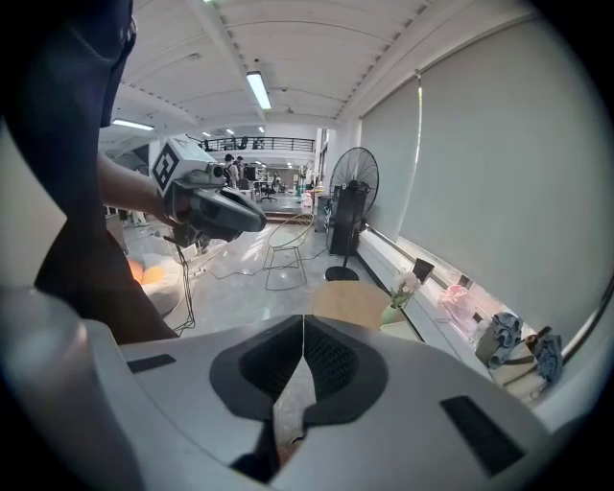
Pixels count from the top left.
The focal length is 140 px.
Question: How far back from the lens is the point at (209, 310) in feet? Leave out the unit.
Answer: 3.6

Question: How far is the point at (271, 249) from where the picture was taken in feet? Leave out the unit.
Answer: 7.5

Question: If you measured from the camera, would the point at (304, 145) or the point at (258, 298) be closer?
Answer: point at (258, 298)

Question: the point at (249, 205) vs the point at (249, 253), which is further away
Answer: point at (249, 253)

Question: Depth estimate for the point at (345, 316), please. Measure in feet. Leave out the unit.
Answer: 2.2

